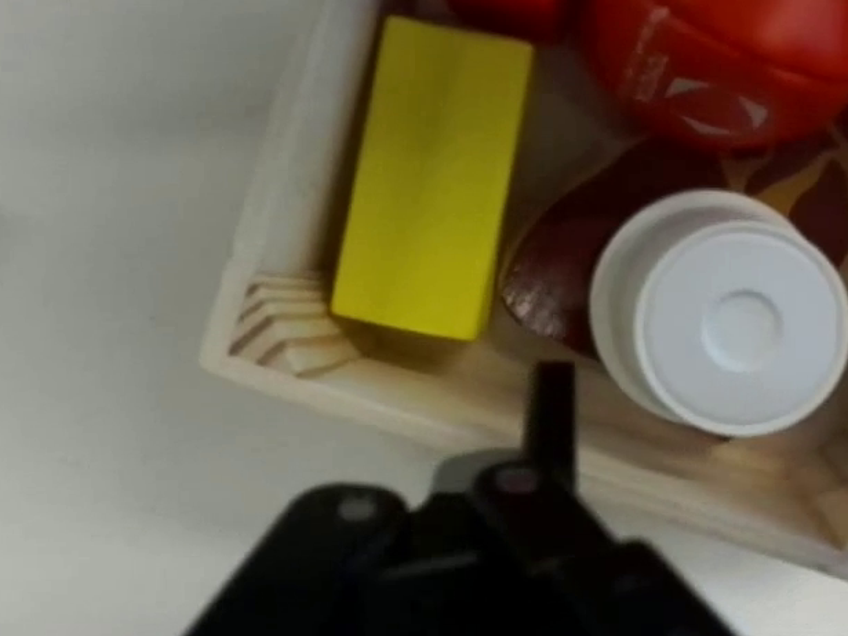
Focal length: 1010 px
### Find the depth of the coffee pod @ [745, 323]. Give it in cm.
17

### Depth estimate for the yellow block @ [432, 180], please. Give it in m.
0.20

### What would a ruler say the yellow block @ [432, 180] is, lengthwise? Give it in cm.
6

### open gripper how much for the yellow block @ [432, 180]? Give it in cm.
3

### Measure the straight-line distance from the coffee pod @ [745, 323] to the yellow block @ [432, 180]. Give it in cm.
7

